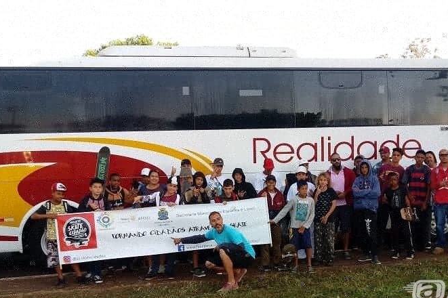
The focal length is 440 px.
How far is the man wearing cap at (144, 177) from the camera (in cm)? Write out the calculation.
Endpoints: (145, 167), (139, 189)
True size ≈ 37.6 cm
Size in the image = sqrt((145 - 139)^2 + (189 - 167)^2) = 23 px
Distance = focal length * true size / size in the image = 440 * 37.6 / 23 = 719.3 cm
